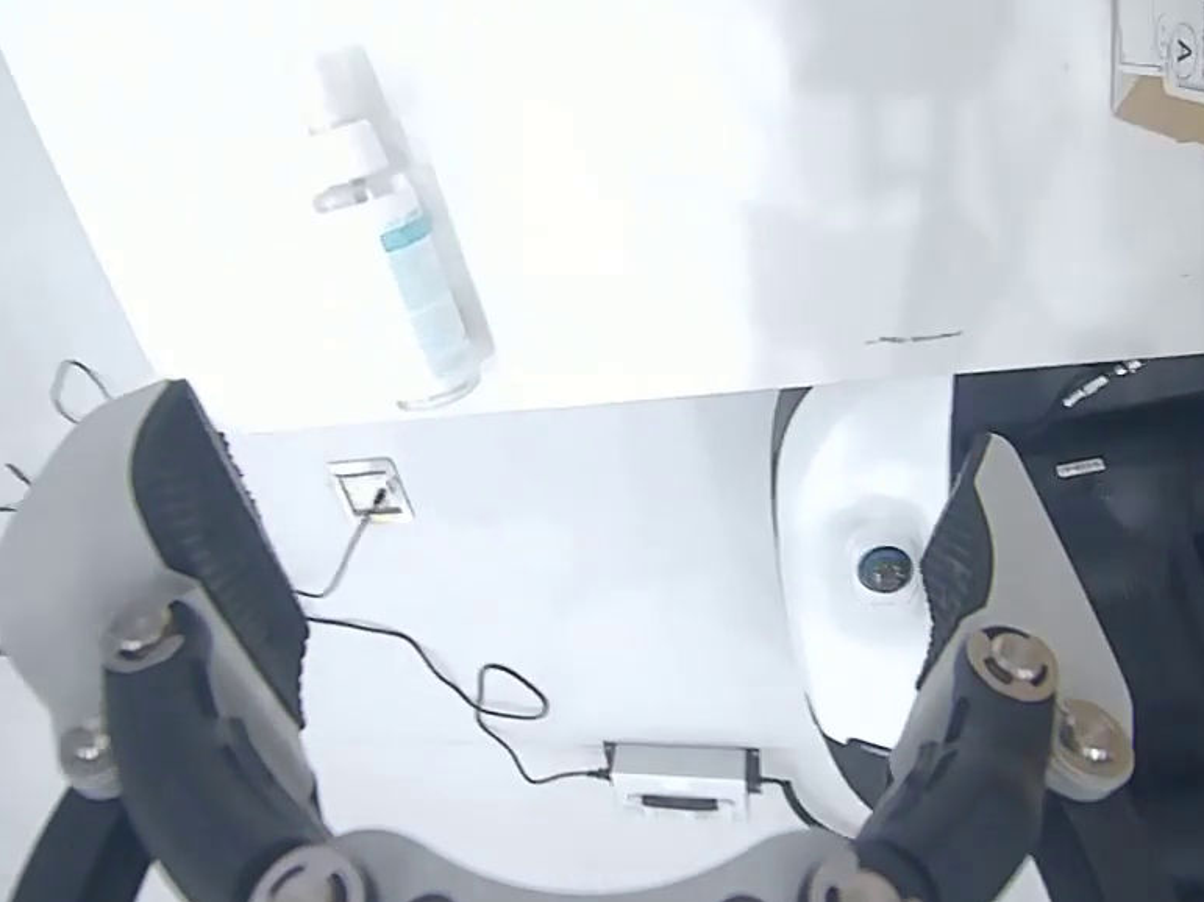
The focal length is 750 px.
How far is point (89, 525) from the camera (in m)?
0.085
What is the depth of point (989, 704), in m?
0.075
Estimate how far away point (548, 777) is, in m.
1.386
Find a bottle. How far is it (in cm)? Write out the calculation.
Location: (355, 174)
Edges: (332, 121), (452, 401)
Span in pixels = sqrt((452 - 332)^2 + (401 - 121)^2) = 305 px
Real span ≈ 11.6 cm
Distance from the camera = focal length * real span / span in pixels = 750 * 11.6 / 305 = 28.5 cm
